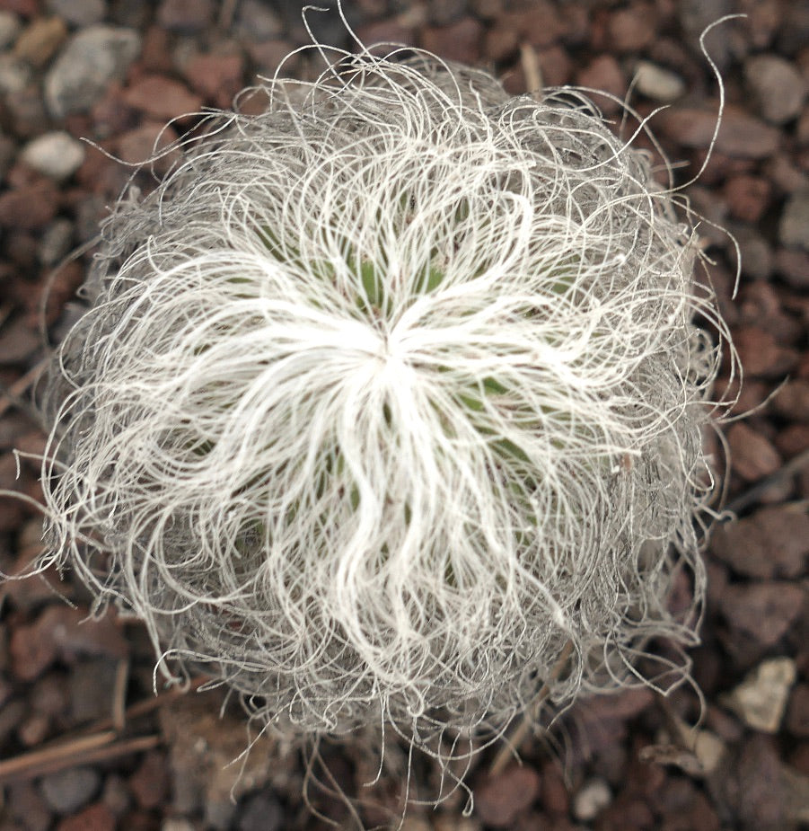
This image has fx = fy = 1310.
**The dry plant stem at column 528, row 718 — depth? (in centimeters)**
25.1

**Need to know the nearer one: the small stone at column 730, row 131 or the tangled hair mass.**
tangled hair mass

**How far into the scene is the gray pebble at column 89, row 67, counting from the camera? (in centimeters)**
28.2

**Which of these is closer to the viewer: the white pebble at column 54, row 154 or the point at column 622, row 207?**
point at column 622, row 207

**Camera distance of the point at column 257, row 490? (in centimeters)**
21.5

